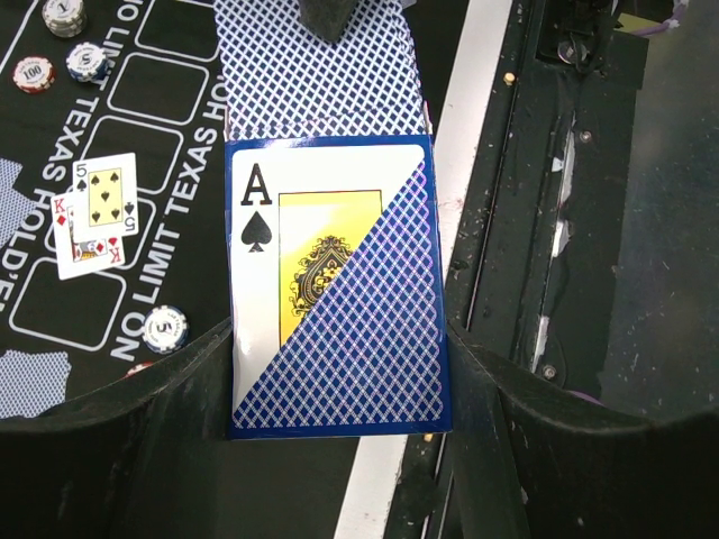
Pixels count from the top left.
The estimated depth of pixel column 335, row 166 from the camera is 13.6 centimeters.
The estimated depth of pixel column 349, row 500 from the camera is 36.5 centimeters.
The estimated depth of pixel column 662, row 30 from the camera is 47.5 centimeters.
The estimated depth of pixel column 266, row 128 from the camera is 14.0 centimeters.
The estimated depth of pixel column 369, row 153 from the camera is 13.7 centimeters.
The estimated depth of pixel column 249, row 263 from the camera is 12.9 centimeters.
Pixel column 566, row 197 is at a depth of 42.9 centimeters.
